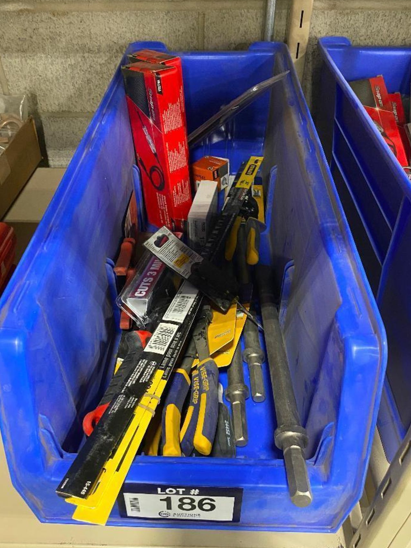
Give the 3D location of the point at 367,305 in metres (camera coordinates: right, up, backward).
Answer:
(0.12, -0.02, -0.34)

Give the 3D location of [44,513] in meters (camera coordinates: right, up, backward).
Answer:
(-0.14, -0.21, -0.41)

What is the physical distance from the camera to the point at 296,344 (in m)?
0.50

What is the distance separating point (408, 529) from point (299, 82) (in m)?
0.60

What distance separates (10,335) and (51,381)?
3.2 inches

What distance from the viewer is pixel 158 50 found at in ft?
2.82

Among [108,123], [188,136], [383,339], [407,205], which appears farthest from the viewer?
[188,136]

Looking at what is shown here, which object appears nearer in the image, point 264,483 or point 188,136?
point 264,483

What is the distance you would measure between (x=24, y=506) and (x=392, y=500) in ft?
1.09

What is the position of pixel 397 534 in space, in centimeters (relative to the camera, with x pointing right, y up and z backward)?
(16, -22, -39)

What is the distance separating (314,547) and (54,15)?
0.94 meters

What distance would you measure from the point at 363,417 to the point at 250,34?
793 millimetres

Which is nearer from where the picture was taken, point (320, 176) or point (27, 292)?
point (27, 292)

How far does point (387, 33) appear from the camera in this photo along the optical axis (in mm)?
900

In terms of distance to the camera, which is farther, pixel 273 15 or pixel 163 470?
pixel 273 15

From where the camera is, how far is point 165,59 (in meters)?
0.68

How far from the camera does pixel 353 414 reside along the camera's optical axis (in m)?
0.34

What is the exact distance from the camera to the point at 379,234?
1.88ft

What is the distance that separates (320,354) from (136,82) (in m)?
0.47

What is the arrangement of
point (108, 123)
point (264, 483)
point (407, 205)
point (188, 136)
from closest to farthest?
point (264, 483) → point (407, 205) → point (108, 123) → point (188, 136)

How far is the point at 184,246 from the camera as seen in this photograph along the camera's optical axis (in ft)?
2.11

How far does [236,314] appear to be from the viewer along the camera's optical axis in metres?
0.59

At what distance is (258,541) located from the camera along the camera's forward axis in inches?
16.5
